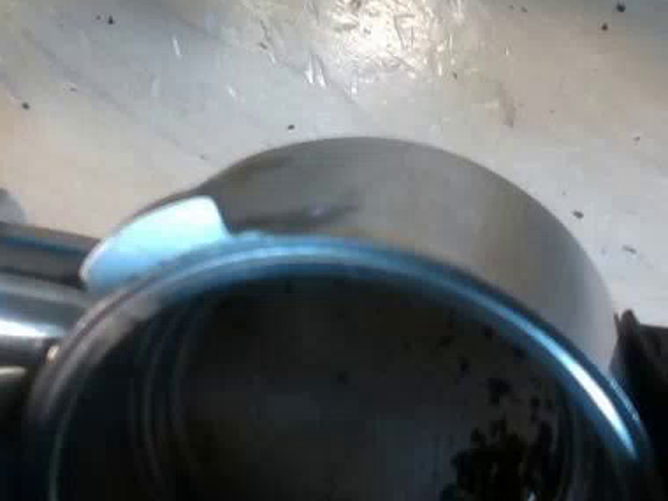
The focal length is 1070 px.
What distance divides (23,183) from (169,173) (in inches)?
1.73

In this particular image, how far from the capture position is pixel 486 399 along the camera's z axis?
123 millimetres

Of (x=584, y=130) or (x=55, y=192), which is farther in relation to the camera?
(x=55, y=192)

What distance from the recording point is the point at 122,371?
114mm

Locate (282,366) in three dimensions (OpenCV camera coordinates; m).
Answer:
(-0.006, 0.014, 0.127)

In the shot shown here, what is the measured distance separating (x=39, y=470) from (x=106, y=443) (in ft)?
0.046

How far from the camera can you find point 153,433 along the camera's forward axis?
0.410ft

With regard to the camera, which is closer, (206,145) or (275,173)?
(275,173)

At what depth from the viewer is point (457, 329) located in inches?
4.75

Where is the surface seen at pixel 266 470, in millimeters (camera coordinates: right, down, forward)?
(-8, 26, 130)

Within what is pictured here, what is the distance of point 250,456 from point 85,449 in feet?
0.083

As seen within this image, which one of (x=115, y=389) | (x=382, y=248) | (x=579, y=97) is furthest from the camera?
(x=579, y=97)

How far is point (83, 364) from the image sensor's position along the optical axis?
9.9 cm

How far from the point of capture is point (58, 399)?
0.327ft

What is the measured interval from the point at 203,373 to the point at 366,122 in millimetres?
123

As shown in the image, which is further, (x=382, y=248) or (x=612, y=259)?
(x=612, y=259)

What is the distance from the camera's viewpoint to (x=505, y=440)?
0.124m

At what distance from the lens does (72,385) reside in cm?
10.0

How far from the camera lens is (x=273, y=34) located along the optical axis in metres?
0.240

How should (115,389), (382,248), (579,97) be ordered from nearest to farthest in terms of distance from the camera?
(382,248), (115,389), (579,97)

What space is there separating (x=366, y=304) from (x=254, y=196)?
0.023m

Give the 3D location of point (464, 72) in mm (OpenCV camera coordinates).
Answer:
(28, -38, 229)

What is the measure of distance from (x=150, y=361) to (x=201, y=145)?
142 millimetres
